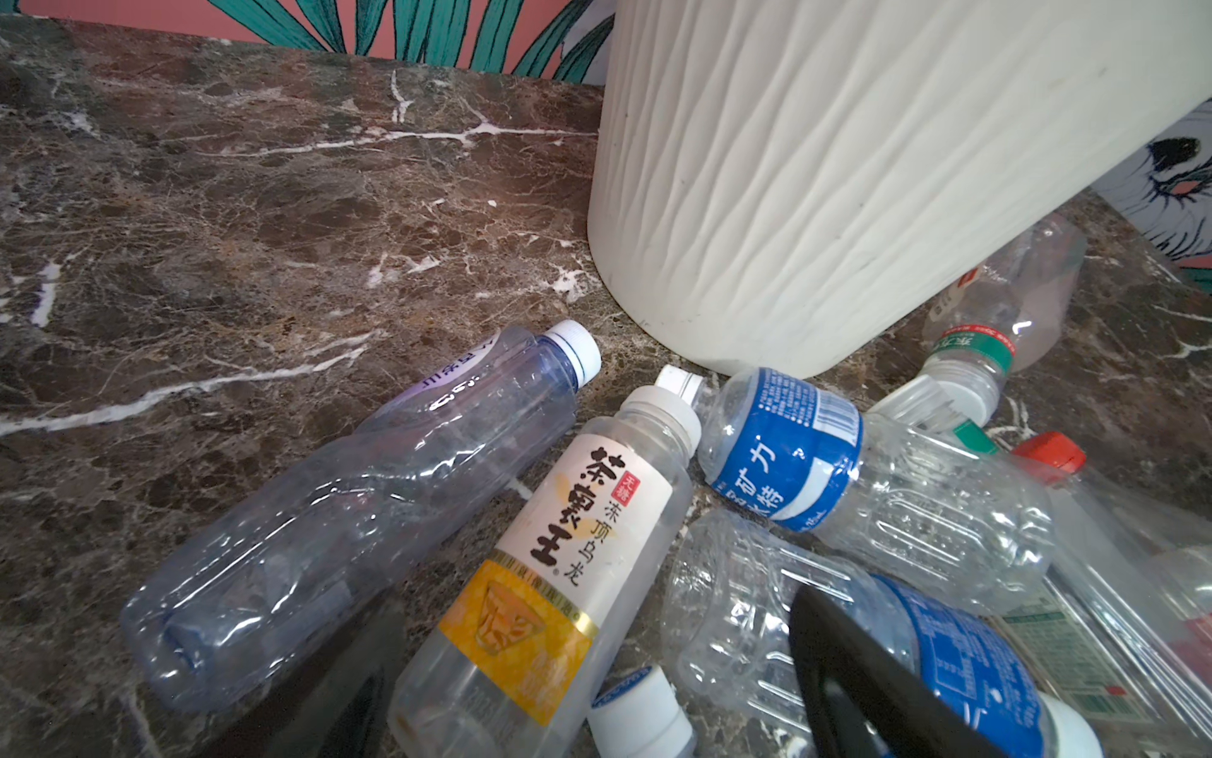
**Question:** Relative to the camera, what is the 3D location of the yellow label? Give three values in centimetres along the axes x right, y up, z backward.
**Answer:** (-2.2, -7.7, -12.8)

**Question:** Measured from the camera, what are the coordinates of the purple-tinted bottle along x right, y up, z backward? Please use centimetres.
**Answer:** (-7.9, -4.3, -14.9)

